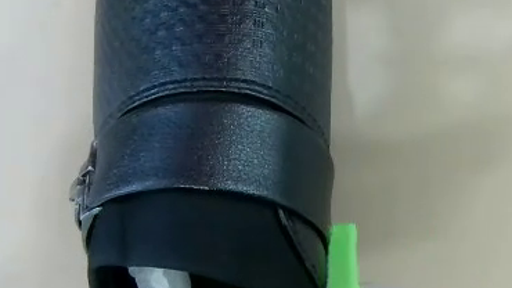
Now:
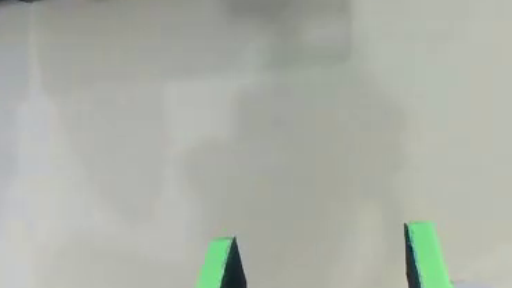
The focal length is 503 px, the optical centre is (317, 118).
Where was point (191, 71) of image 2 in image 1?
out of view
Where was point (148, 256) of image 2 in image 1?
out of view
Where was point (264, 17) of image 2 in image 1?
out of view
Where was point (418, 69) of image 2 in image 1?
out of view
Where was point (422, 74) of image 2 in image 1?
out of view
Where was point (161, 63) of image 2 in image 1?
out of view
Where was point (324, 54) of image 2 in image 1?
out of view
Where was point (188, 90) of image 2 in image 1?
out of view
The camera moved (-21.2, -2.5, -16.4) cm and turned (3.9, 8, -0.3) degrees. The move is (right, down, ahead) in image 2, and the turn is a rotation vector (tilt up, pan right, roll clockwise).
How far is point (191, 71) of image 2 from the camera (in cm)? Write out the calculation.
Match in image 1: out of view, so can't triangulate
Estimated depth ≈ 33.0 cm
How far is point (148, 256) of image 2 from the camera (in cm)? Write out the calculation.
Match in image 1: out of view, so can't triangulate
Estimated depth ≈ 34.1 cm
